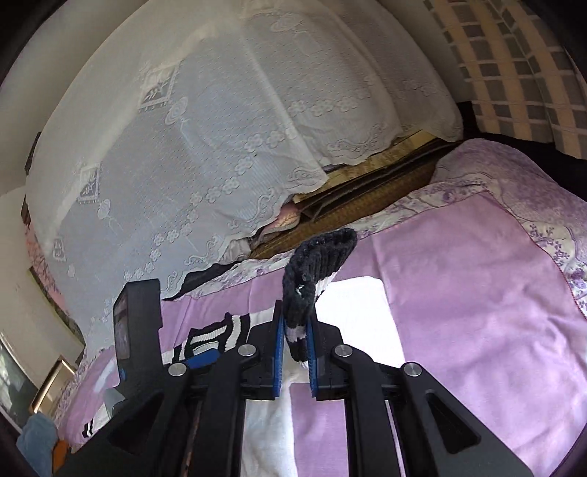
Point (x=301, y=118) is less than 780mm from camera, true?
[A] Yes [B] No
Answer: A
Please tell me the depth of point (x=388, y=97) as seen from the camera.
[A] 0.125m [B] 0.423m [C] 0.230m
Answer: B
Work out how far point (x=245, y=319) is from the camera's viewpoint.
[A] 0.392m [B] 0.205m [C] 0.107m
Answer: A
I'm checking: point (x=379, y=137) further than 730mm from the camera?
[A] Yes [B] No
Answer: B
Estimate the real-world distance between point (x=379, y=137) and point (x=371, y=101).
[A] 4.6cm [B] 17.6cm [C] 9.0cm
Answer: C
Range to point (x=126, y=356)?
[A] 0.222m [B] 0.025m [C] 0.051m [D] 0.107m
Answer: D
